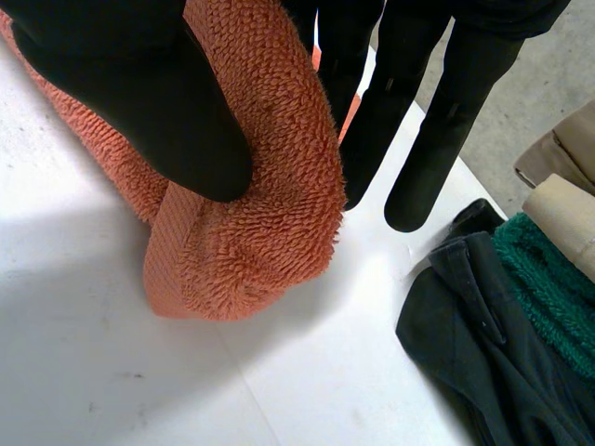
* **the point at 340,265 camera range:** 20.9cm
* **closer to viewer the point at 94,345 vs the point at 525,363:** the point at 94,345
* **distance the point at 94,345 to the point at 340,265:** 13.2cm
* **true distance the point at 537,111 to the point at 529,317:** 44.2cm
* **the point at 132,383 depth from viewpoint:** 11.0cm
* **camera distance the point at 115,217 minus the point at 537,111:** -37.3cm
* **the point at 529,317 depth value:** 18.5cm
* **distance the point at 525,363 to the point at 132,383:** 17.5cm
